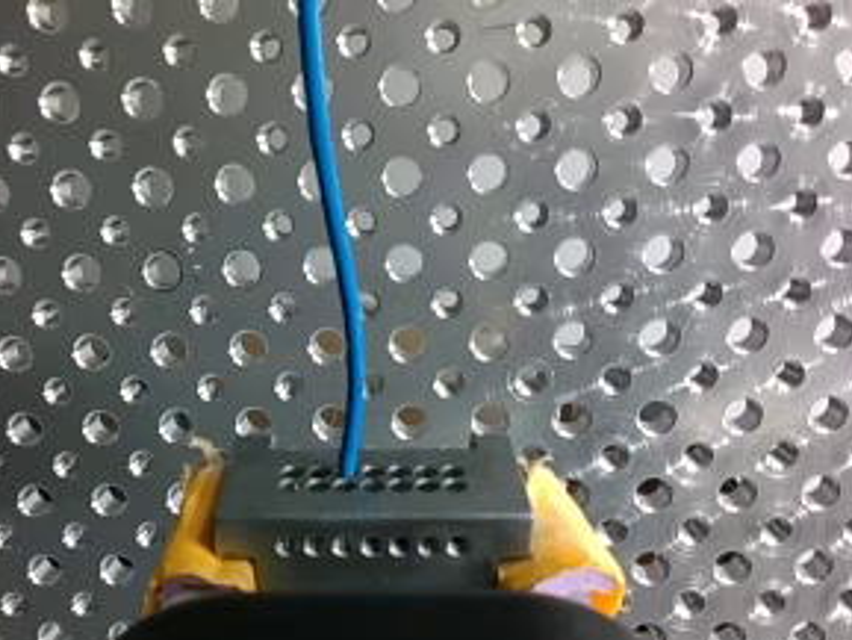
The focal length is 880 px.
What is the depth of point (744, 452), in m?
0.220
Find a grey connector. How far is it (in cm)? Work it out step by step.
Position in the image: (372, 491)
Edge pixels: (216, 511), (529, 511)
Apparent size = 529 - 216 = 313 px
Real size ≈ 4.1 cm
Distance from the camera = focal length · real size / apparent size = 880 · 4.1 / 313 = 11.5 cm
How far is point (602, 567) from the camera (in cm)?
11.4
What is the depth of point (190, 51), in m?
0.207
